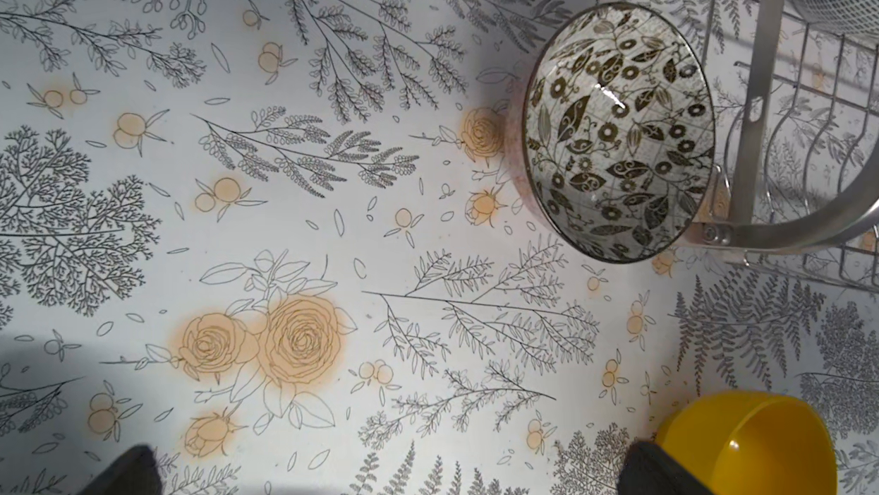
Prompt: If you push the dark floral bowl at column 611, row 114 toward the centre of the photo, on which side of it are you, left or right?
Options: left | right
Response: right

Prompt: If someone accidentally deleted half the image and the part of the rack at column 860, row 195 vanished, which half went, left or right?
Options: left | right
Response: right

